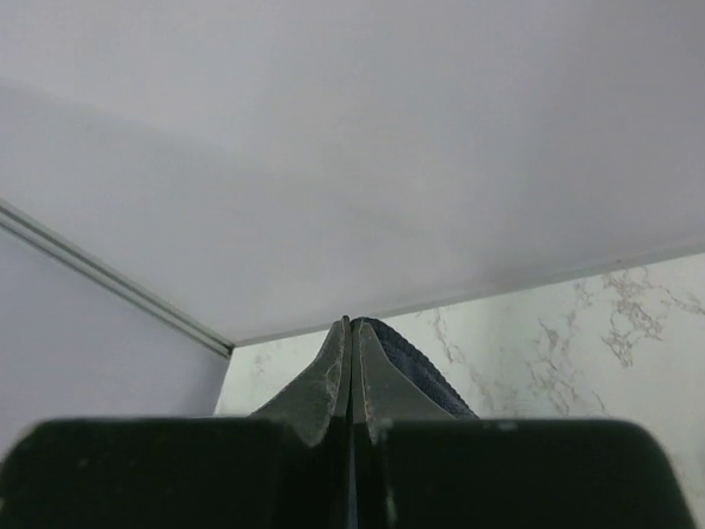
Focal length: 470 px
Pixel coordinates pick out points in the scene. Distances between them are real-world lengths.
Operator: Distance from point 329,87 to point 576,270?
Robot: about 42.6 cm
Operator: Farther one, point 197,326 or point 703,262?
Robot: point 197,326
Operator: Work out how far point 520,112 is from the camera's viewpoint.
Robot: about 47.6 cm
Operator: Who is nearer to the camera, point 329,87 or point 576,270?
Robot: point 329,87
